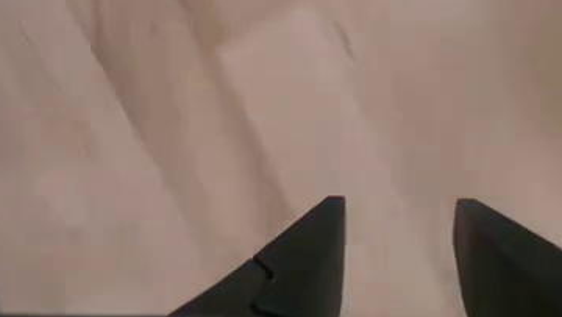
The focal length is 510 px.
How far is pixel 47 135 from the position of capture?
23.6cm

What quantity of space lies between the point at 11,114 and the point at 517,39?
213 mm

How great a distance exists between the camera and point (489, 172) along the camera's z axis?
0.504 ft

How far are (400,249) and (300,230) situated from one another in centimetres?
9.8

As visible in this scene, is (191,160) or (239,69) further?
(191,160)

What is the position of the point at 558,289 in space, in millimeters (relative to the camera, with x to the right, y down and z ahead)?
(36, 17, 62)

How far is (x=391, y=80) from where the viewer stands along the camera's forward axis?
0.521ft

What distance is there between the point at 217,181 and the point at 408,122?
3.14 inches

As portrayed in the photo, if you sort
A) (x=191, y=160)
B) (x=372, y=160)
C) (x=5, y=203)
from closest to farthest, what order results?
(x=372, y=160)
(x=191, y=160)
(x=5, y=203)

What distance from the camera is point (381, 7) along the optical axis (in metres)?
0.15

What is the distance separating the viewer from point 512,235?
8.1 centimetres

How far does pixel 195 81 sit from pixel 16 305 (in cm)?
17.1

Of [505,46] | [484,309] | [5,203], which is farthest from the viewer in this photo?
[5,203]

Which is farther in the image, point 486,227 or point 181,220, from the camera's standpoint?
point 181,220

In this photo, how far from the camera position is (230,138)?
0.19 meters

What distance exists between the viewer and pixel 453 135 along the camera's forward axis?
155 millimetres

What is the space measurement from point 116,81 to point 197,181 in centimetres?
5.0

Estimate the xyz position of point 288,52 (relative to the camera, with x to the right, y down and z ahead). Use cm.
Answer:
(0.3, -3.6, 17.2)

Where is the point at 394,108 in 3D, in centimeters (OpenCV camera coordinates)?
(3.7, -1.6, 16.1)

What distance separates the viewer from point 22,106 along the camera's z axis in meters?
0.24

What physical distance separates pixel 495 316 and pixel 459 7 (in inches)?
3.81

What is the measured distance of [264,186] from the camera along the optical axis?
7.61 inches

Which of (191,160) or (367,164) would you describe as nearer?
(367,164)
